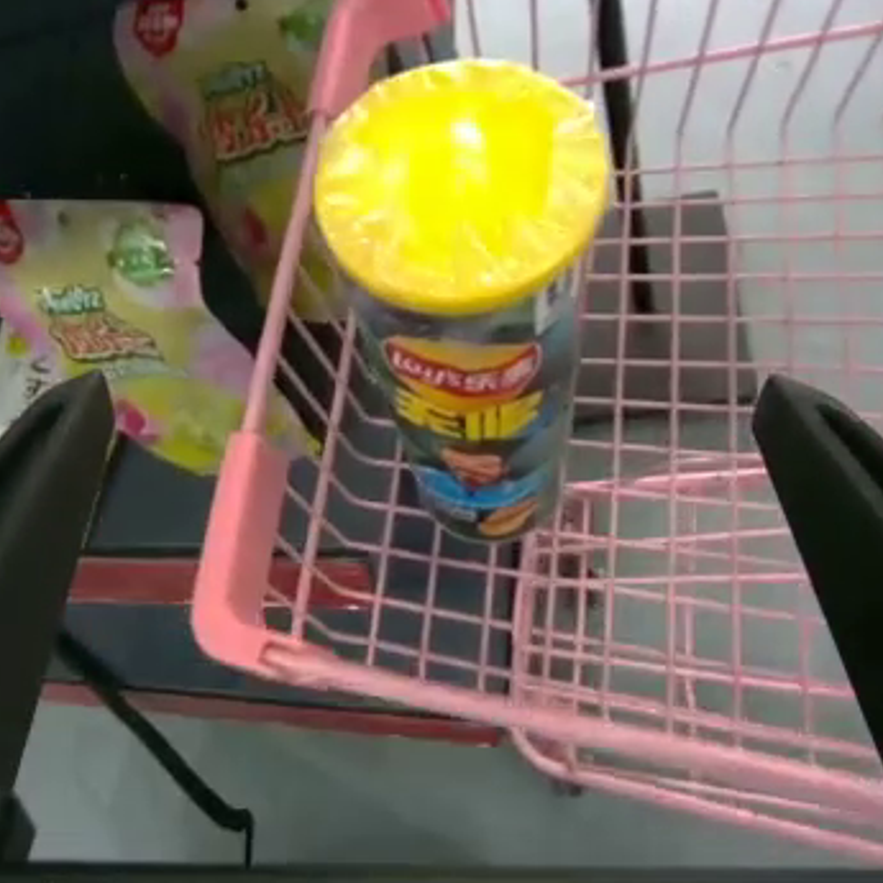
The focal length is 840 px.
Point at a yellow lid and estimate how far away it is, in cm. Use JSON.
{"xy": [461, 162], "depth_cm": 19.1}
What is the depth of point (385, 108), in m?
0.203
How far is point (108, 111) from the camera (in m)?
0.573
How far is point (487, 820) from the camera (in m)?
0.896
